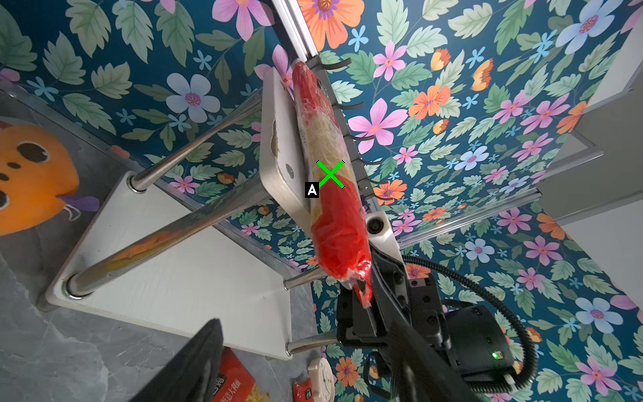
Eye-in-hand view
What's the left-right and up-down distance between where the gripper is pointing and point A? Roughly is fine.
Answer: 2 cm right, 3 cm up
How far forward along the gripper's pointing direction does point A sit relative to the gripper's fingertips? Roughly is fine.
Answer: about 10 cm
